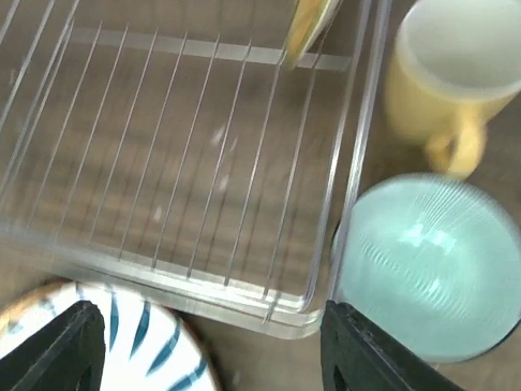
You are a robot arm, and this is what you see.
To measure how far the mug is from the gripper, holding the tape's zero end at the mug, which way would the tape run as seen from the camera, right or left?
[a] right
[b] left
b

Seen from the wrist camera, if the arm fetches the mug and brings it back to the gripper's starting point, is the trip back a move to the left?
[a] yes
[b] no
a

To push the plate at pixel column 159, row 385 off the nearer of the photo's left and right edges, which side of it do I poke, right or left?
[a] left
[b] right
b

